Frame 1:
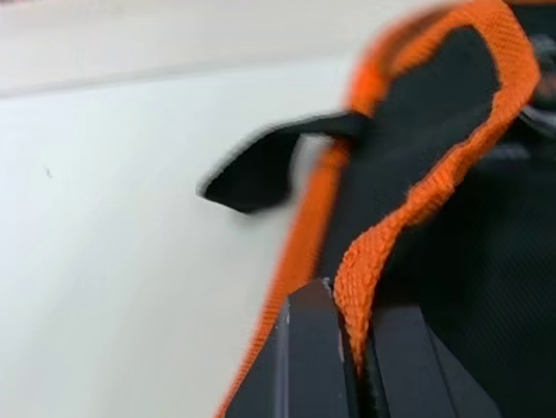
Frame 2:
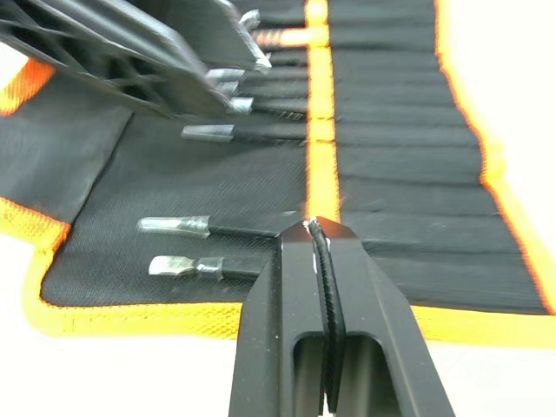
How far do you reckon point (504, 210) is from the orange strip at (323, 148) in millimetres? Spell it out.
sixty-nine millimetres

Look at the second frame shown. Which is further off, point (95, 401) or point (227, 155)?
point (227, 155)

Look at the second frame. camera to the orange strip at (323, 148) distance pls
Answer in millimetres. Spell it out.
one hundred thirty-seven millimetres

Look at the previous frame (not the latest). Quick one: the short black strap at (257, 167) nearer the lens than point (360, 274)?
nope

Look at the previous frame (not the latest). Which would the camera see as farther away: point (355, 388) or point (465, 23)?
point (465, 23)

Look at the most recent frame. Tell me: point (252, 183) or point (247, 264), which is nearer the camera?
point (247, 264)

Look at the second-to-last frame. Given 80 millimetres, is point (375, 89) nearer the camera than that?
nope

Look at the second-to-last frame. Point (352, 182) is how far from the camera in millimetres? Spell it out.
one hundred fifty-one millimetres

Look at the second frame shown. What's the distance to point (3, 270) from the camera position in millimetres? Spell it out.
one hundred twelve millimetres

